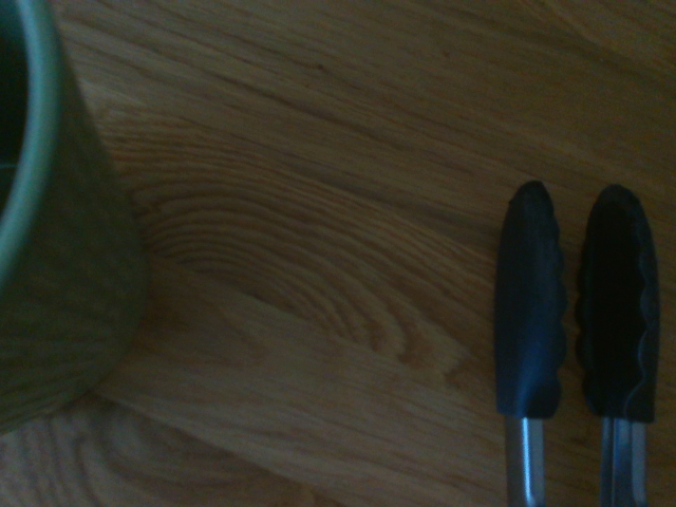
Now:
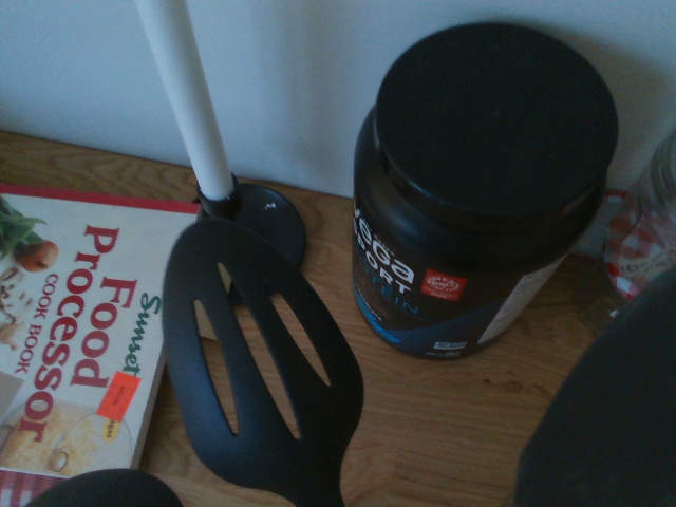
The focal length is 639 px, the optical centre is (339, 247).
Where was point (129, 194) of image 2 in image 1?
out of view
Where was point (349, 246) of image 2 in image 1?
out of view
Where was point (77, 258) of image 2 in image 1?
out of view
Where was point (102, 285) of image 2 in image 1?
out of view
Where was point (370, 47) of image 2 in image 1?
out of view
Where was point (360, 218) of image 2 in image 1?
out of view
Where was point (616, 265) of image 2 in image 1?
out of view
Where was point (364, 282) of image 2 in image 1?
out of view
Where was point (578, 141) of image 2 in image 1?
out of view
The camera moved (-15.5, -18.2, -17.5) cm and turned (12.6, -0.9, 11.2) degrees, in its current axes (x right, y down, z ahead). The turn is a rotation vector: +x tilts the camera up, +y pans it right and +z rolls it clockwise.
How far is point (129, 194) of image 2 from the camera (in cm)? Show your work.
Same point in image 1: out of view, so can't triangulate
Estimated depth ≈ 53.9 cm
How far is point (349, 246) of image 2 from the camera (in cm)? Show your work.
Same point in image 1: out of view, so can't triangulate
Estimated depth ≈ 51.7 cm
